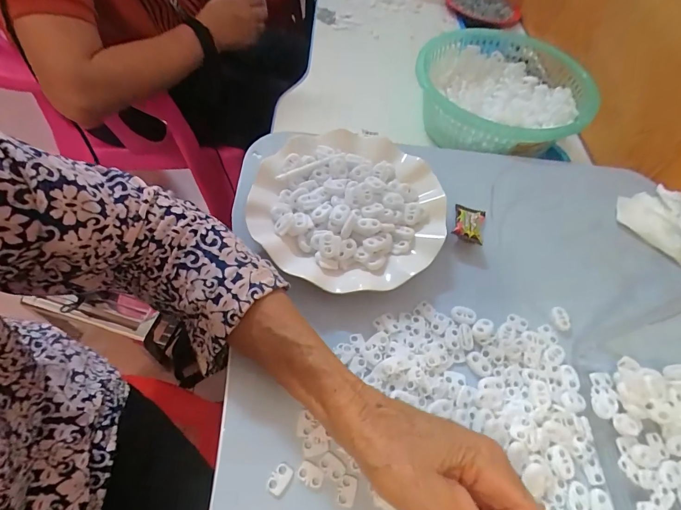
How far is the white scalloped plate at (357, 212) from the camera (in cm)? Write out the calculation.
Edges: (245, 212), (446, 212)
True size ≈ 19.3 cm
Size in pixels = 446 - 245 = 201 px
Focal length ≈ 370 px
Distance from the camera = focal length × true size / size in pixels = 370 × 19.3 / 201 = 35.5 cm
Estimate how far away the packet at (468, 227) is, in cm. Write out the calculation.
Edges: (470, 208), (466, 241)
True size ≈ 3.3 cm
Size in pixels = √((470 - 466)² + (241 - 208)²) = 33 px
Distance from the camera = focal length × true size / size in pixels = 370 × 3.3 / 33 = 37.0 cm
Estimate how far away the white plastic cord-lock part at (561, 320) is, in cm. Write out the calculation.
Edges: (555, 306), (566, 331)
True size ≈ 2.5 cm
Size in pixels = √((566 - 555)² + (331 - 306)²) = 27 px
Distance from the camera = focal length × true size / size in pixels = 370 × 2.5 / 27 = 34.3 cm
